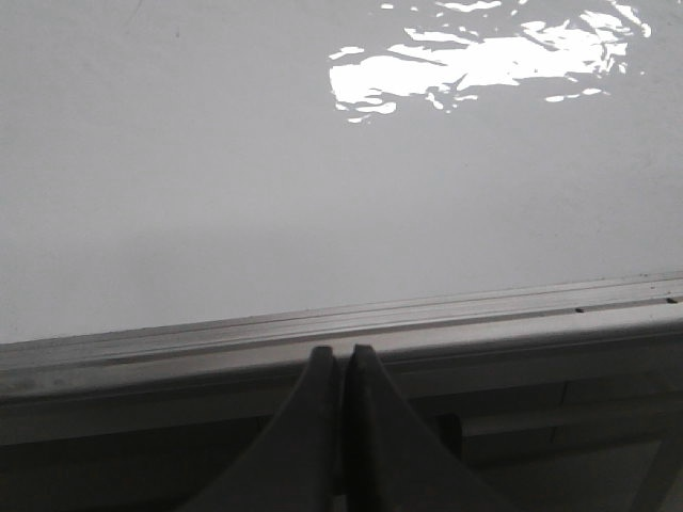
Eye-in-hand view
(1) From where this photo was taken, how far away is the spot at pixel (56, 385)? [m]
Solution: Roughly 0.187 m.
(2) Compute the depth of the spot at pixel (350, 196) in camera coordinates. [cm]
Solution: It's 24.0 cm away.
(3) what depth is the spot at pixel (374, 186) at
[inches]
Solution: Somewhere near 9.6 in.
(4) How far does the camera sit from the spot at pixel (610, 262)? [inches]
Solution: Around 9.3 in.
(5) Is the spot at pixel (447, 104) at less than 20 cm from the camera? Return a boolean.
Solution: false
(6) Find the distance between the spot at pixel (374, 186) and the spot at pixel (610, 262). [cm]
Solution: approx 11.1 cm
